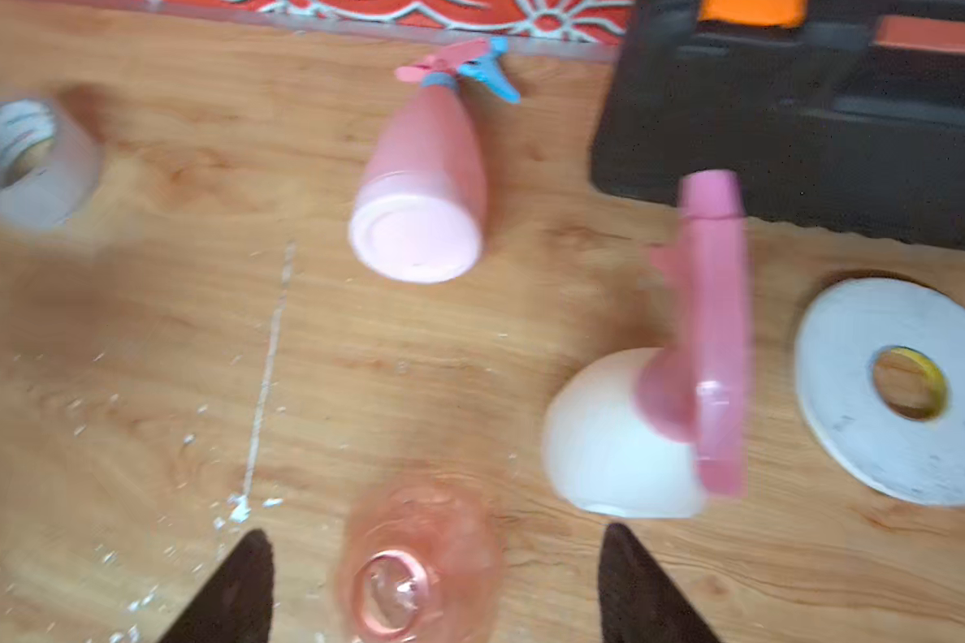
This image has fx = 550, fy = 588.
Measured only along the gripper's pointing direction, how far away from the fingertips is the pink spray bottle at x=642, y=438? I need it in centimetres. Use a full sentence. The pink spray bottle at x=642, y=438 lies ahead of the gripper tips, along the gripper axis, by 10.2 centimetres.
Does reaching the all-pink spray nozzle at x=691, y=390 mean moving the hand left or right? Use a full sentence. With the gripper as reference, the all-pink spray nozzle at x=691, y=390 sits to the right.
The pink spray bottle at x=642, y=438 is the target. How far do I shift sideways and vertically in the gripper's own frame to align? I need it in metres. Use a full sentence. In the end effector's frame, pointing the fingers straight at the pink spray bottle at x=642, y=438 calls for a shift of 0.081 metres right and 0.074 metres down.
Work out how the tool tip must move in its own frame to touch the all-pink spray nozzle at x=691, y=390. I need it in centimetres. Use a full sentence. Using the gripper's own axes, the move from the fingertips to the all-pink spray nozzle at x=691, y=390 is 7.4 centimetres right, 2.0 centimetres down and 6.5 centimetres forward.
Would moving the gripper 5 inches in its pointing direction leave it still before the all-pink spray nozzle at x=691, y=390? no
